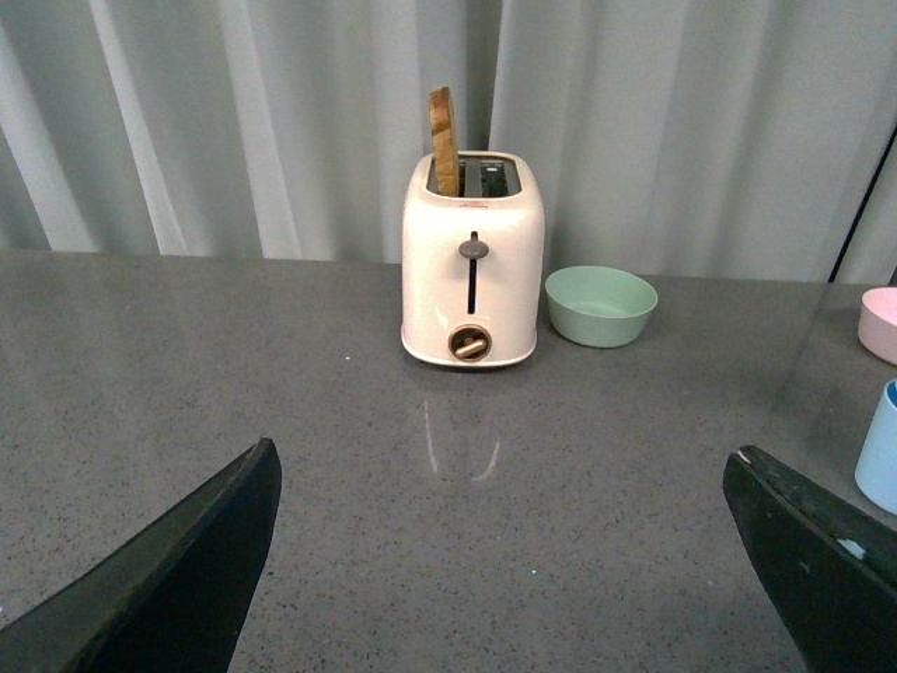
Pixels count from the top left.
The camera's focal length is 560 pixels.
The breadth of the cream toaster located at x=471, y=246 is about 12.3 cm.
